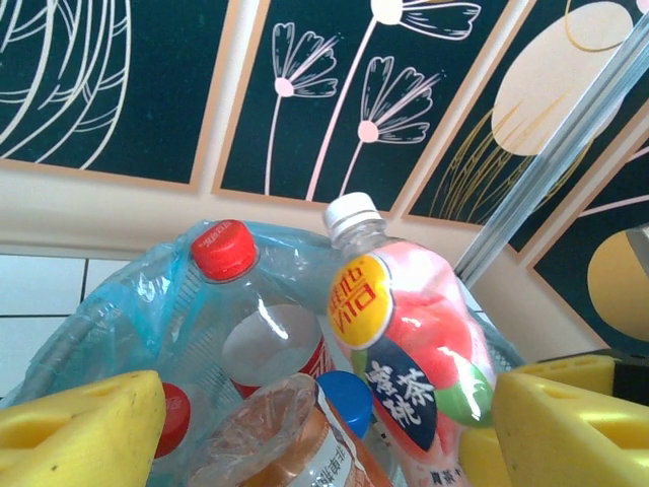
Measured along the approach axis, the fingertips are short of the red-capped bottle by 4.3 inches.
